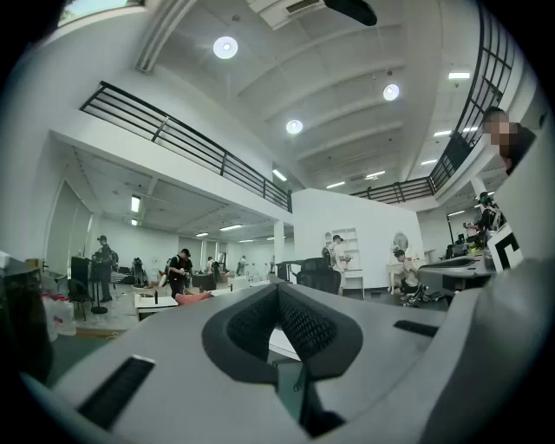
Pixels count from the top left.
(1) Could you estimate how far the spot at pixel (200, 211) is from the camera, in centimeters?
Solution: Roughly 423.0 cm
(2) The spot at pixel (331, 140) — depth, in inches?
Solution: Roughly 246.6 in
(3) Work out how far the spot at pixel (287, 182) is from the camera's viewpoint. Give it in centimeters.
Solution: Roughly 835.8 cm
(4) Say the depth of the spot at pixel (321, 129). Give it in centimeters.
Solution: Roughly 573.3 cm
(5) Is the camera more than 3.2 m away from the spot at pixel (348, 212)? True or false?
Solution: True
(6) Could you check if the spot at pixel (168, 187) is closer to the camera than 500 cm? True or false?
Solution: True
